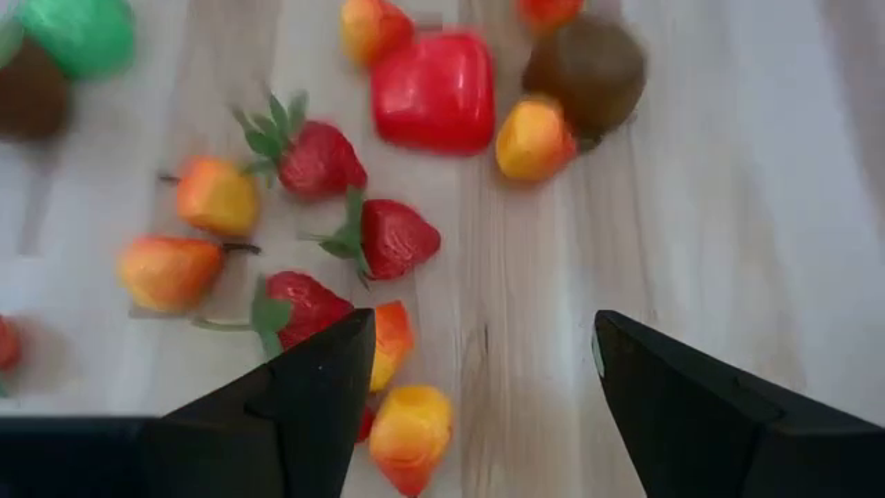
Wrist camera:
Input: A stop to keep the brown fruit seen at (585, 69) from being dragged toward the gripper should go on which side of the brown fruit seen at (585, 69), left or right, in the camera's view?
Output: left
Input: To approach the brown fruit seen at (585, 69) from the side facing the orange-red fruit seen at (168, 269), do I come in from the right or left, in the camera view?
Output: left
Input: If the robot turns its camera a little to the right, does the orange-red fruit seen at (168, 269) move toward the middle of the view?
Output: no
